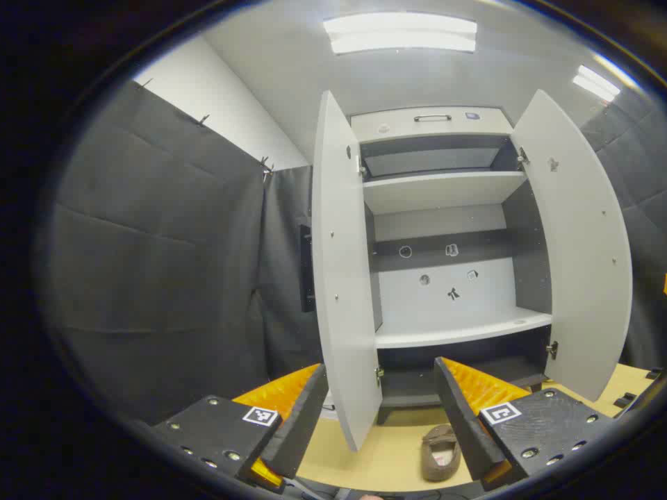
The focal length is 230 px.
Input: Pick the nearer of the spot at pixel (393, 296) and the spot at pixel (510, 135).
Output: spot at pixel (510, 135)
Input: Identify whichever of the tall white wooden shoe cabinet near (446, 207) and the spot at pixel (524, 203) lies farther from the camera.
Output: tall white wooden shoe cabinet near (446, 207)
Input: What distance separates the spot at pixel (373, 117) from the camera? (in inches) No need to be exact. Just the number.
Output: 23
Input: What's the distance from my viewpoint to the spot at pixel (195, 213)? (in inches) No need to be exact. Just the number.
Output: 35
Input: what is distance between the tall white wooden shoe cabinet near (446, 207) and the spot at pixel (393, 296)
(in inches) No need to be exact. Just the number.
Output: 16
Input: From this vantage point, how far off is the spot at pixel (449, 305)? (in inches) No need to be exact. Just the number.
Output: 25
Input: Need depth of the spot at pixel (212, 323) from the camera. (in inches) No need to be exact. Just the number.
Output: 33
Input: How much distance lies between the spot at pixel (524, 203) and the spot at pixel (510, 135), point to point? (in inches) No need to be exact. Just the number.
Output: 10
